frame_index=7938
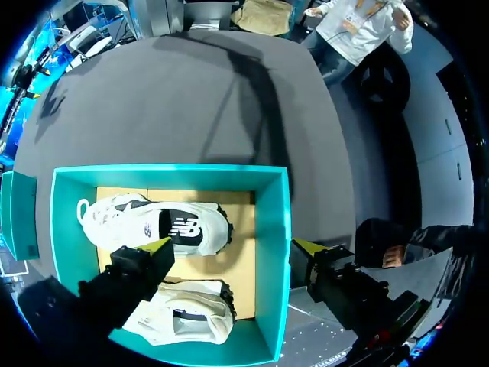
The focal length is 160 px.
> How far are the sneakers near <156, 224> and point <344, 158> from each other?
~45.1 centimeters
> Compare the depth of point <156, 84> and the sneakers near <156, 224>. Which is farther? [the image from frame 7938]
point <156, 84>
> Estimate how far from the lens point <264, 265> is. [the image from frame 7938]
~23.6 centimeters
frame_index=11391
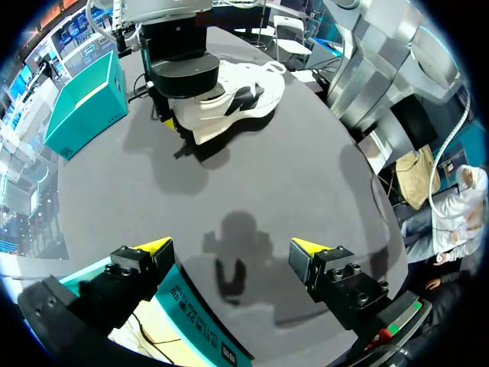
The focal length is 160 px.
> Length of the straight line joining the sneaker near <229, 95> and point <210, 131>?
~8.1 centimeters
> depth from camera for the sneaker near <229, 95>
~25.7 centimeters
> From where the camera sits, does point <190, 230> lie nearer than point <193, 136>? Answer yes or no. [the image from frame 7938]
yes
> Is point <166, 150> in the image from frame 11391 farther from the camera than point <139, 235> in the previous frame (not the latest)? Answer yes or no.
yes
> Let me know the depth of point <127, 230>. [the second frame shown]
~29.0 centimeters
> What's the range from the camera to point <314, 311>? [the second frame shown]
~26.3 centimeters
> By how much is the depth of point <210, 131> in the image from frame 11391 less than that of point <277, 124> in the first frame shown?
5.7 centimeters
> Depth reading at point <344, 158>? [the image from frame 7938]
~37.2 centimeters
